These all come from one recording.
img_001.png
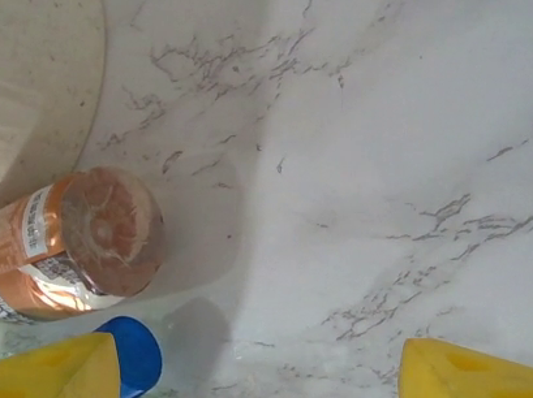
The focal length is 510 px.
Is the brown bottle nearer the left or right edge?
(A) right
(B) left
(B)
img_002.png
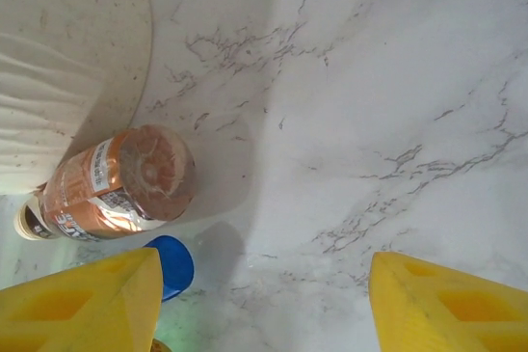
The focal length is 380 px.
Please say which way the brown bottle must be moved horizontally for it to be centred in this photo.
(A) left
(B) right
(B)
